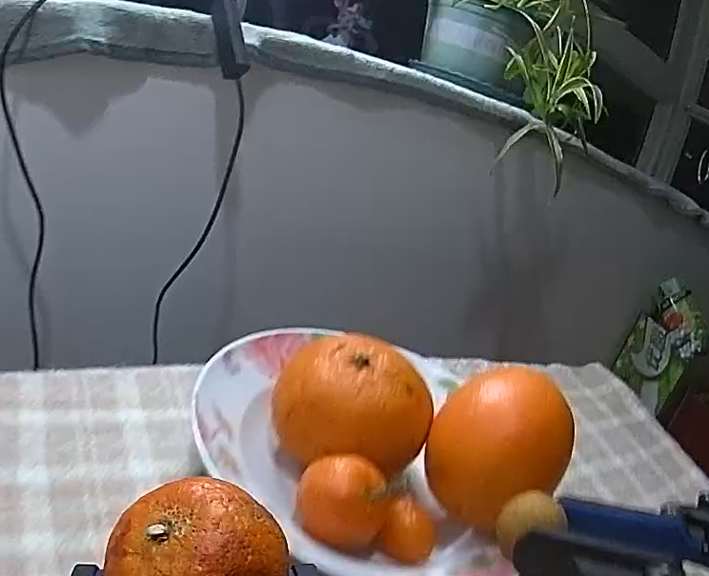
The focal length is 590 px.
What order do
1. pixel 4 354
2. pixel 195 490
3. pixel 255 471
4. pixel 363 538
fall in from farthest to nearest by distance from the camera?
pixel 4 354
pixel 255 471
pixel 363 538
pixel 195 490

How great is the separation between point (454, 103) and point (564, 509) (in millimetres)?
434

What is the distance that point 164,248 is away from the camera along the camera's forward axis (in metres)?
0.472

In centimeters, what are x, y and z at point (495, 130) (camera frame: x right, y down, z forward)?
(14.9, -16.5, 58.1)

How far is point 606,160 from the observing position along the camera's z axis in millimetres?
678

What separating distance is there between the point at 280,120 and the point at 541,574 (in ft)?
1.316

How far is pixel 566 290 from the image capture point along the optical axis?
76.0cm

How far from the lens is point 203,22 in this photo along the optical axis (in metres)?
0.402

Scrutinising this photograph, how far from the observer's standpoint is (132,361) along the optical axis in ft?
1.652

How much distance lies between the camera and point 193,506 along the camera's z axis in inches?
3.99

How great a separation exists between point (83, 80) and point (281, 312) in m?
0.283

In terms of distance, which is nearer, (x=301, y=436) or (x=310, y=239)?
(x=301, y=436)

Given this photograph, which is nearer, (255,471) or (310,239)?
(255,471)

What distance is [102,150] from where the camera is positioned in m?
0.410

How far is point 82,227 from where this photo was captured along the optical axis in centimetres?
42.8

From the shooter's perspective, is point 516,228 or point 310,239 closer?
point 310,239

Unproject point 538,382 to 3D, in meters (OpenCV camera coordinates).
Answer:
(0.084, 0.037, 0.252)

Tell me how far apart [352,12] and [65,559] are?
1.189 meters

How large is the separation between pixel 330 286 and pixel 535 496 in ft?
1.336

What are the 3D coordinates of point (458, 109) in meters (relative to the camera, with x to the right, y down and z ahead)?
(0.107, -0.174, 0.548)

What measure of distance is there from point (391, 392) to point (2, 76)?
310 millimetres

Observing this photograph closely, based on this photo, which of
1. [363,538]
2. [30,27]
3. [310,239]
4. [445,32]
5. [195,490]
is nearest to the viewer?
[195,490]

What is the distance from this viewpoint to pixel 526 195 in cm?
64.3
